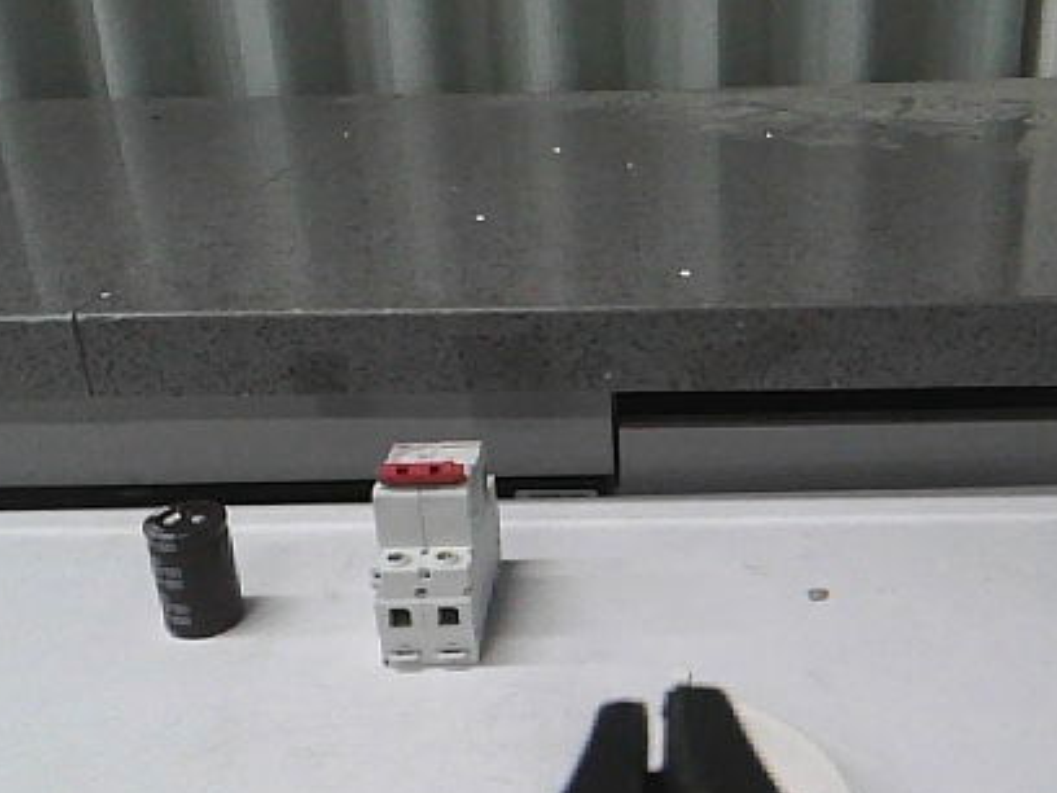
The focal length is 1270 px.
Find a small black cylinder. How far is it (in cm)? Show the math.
Position in the image: (193, 571)
Edges: (180, 502), (209, 637)
Size in the image = √((209 - 180)² + (637 - 502)²) = 138 px
Actual size ≈ 5.3 cm
Depth = focal length × actual size / size in the image = 1270 × 5.3 / 138 = 48.8 cm
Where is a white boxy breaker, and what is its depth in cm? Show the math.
Position in the image: (436, 555)
Edges: (436, 441), (436, 664)
Size in the image = 664 - 441 = 223 px
Actual size ≈ 8.3 cm
Depth = focal length × actual size / size in the image = 1270 × 8.3 / 223 = 47.3 cm
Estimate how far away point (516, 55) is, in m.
1.051
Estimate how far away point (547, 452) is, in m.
0.592
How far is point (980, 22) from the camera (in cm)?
102.5
